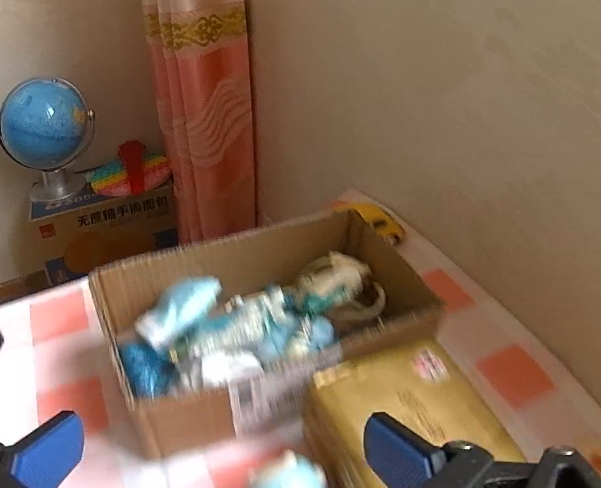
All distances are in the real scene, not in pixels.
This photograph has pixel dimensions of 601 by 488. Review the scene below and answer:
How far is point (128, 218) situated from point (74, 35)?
18.83 inches

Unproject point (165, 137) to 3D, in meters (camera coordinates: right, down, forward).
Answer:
(-0.265, -0.219, 0.909)

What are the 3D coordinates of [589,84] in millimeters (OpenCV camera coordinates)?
(220, -125, 291)

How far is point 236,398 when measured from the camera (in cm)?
26.6

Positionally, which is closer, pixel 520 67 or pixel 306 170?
pixel 520 67

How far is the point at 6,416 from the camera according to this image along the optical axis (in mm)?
294

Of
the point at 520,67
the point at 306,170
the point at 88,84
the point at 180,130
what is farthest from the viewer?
the point at 88,84

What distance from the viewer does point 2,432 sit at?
282mm

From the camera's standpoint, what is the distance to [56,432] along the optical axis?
107 millimetres

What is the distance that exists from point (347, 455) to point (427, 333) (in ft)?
0.391

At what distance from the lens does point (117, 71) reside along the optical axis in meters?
1.055

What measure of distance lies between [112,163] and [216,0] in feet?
1.781

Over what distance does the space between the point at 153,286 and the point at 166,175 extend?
713 mm

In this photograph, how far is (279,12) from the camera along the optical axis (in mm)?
680

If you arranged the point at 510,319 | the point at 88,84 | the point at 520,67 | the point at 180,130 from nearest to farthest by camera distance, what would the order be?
the point at 520,67 → the point at 510,319 → the point at 180,130 → the point at 88,84

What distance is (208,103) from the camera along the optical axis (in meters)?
0.791

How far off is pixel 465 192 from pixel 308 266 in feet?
0.583

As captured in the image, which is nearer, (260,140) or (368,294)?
(368,294)

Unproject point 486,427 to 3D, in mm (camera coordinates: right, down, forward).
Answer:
(110, 99, 241)

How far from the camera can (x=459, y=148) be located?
17.42 inches

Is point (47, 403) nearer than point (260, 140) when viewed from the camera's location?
Yes

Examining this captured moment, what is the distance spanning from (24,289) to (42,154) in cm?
49.6

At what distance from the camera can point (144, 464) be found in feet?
0.898
